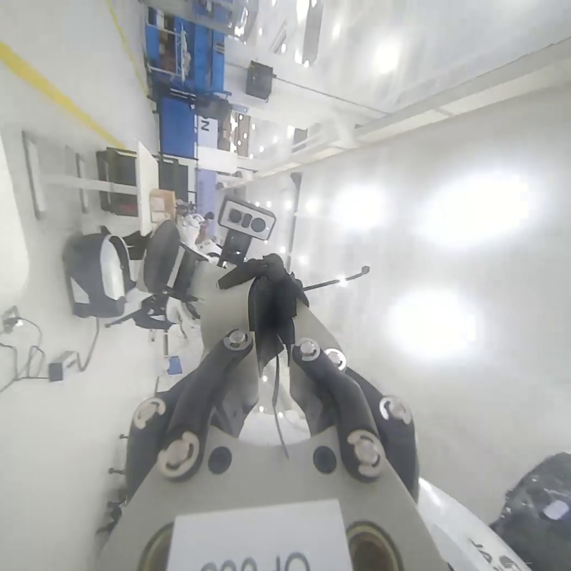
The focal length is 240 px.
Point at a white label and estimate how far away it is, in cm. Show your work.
Position in the image: (300, 539)
Endpoints: (172, 538), (345, 538)
Apparent span = 345 − 172 = 173 px
Actual span ≈ 3.4 cm
Distance = focal length × actual span ÷ apparent span = 240 × 3.4 ÷ 173 = 4.7 cm
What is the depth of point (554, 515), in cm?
38.3
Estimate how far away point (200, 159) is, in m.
5.910
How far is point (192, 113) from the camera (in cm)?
522.9
